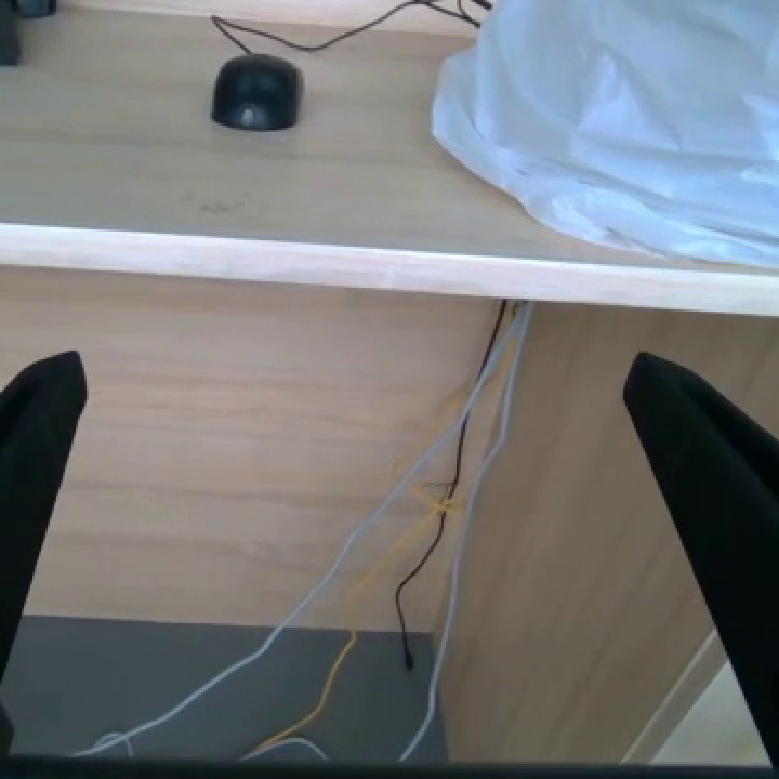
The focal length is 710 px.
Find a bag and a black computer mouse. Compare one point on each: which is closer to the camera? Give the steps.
Bag: pixel (754, 133), depth: about 26.4 cm
Black computer mouse: pixel (258, 87), depth: about 40.8 cm
Comparison: 26.4 < 40.8
Closer to the camera: bag
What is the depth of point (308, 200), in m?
0.327
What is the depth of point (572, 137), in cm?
29.6
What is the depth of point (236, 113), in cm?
40.8
